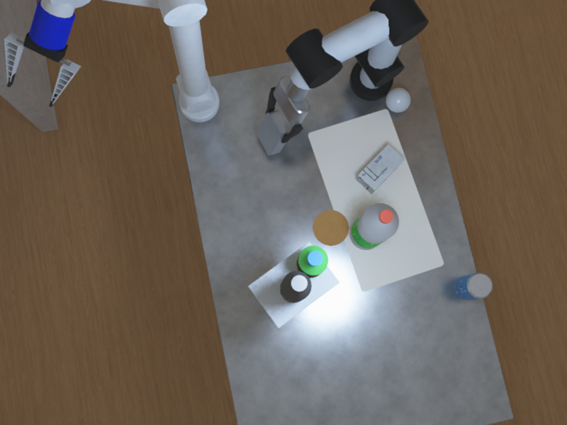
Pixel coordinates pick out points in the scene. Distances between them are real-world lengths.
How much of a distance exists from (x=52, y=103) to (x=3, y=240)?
56.35 inches

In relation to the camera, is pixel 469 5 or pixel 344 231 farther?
pixel 469 5

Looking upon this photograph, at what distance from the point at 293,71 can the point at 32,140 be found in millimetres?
1628

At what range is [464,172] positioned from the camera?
9.372 feet

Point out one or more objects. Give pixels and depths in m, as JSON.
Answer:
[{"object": "ball", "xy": [397, 100], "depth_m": 1.856}, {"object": "tray", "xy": [273, 132], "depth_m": 1.787}]

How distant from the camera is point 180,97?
1.868 m

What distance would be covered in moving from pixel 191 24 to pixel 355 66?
0.667 meters

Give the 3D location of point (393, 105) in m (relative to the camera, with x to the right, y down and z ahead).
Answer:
(0.296, -0.288, 1.868)

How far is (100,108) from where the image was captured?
2.849 meters

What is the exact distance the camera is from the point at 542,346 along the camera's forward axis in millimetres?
2754

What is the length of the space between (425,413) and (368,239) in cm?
49.8

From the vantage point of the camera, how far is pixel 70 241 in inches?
108.60

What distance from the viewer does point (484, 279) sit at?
5.674ft

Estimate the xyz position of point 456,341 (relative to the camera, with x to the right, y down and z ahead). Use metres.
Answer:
(0.456, 0.342, 1.824)

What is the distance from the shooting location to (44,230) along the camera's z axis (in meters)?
2.762

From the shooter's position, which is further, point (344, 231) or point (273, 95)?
point (344, 231)

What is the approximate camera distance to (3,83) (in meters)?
2.279

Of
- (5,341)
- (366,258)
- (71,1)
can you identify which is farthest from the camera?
(5,341)
